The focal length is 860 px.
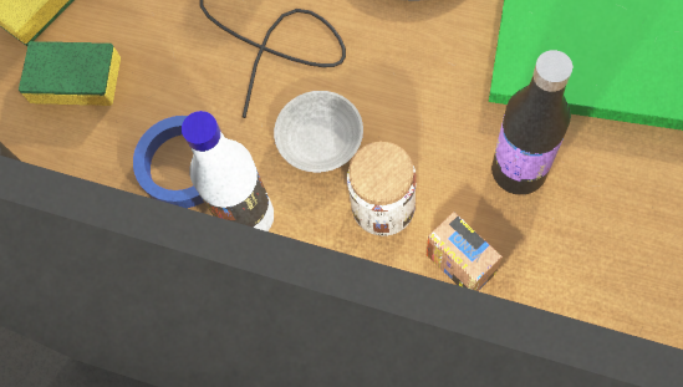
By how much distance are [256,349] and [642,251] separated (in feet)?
1.49

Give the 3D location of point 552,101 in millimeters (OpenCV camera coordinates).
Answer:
(183, -80, 743)

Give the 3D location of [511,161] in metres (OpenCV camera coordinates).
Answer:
(0.168, -0.032, 0.848)

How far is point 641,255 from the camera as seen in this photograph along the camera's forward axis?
88.9 cm

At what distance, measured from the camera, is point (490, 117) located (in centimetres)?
95.3

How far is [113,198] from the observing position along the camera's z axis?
1.315 ft

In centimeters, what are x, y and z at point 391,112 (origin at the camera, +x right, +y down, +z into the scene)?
(5.6, -9.1, 96.4)

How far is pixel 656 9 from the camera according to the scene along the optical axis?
0.96 m

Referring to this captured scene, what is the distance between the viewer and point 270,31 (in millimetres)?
1006

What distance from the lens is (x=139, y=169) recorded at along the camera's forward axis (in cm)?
93.4

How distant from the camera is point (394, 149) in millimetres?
831

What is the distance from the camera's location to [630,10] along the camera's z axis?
96.0 centimetres

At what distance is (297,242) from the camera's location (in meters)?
0.39
